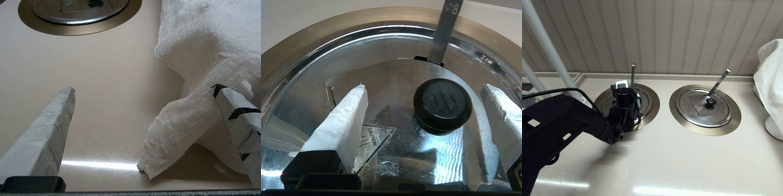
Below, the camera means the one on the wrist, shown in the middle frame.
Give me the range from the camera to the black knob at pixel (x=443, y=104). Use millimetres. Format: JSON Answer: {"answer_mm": 119}
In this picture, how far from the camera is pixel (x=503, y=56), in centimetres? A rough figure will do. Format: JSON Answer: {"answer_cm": 17}
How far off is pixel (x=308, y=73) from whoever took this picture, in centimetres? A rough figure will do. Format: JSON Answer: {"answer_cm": 17}
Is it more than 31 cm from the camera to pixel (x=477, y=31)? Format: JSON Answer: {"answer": false}
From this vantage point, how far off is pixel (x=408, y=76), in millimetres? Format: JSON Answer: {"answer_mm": 159}
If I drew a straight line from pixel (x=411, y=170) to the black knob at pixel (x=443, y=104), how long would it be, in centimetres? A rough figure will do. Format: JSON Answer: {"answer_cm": 5}
